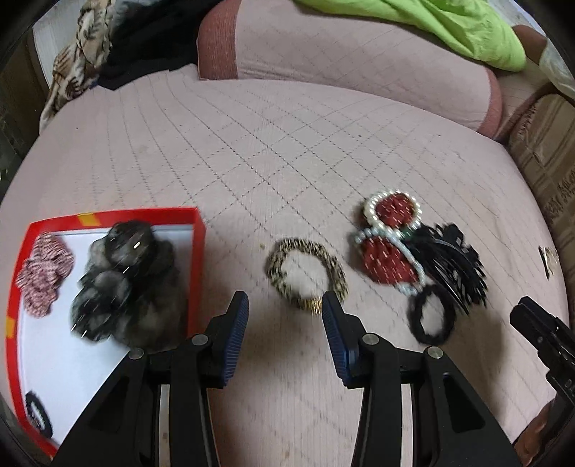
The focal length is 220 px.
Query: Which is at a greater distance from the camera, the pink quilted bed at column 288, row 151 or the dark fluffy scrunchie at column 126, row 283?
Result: The pink quilted bed.
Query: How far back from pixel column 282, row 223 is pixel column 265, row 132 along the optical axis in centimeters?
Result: 5.7 cm.
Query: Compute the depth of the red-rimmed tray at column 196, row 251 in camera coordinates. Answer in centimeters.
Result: 14.8 cm.
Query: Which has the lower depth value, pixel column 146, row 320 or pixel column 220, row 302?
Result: Pixel column 146, row 320.
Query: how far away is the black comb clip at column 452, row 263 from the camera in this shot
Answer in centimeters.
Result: 15.4 cm.
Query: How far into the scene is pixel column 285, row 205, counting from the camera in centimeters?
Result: 19.8 cm.
